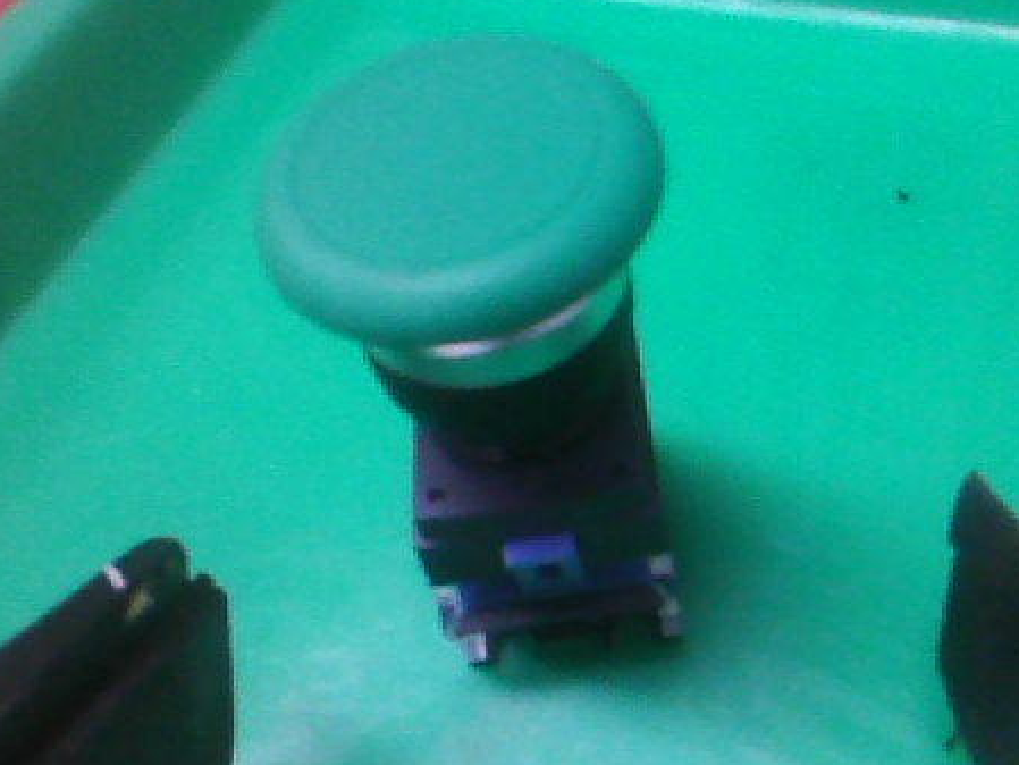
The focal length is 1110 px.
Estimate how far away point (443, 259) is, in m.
0.097
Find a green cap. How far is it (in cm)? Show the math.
Location: (473, 185)
Opposite edges: (273, 276), (643, 108)
Size in the image = √((643 − 273)² + (276 − 108)²) = 406 px
Real size ≈ 3.8 cm
Distance from the camera = focal length × real size / size in the image = 1110 × 3.8 / 406 = 10.4 cm
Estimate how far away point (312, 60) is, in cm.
24.3
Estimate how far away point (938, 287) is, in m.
0.181
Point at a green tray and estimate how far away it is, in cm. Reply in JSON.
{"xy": [961, 69], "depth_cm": 21.1}
